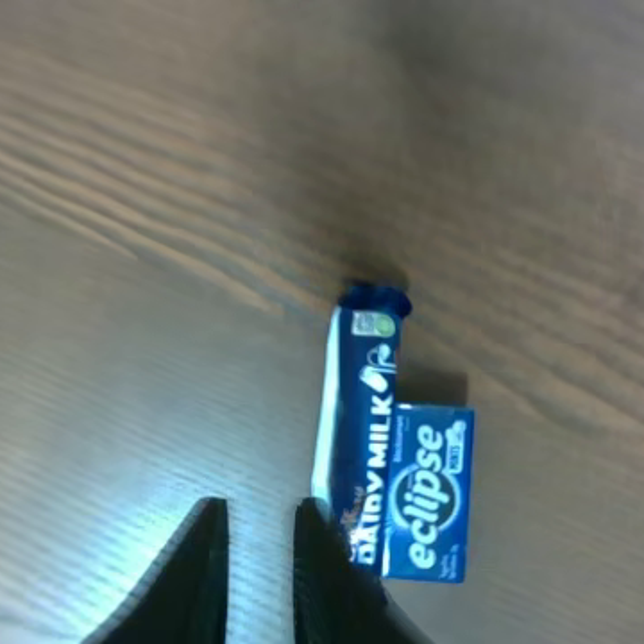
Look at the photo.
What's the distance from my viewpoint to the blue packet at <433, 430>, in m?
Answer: I'd estimate 0.255 metres.
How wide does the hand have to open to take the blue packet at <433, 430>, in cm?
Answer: Best guess: 3.5 centimetres.
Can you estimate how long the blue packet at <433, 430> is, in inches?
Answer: It comes to about 3.0 inches.
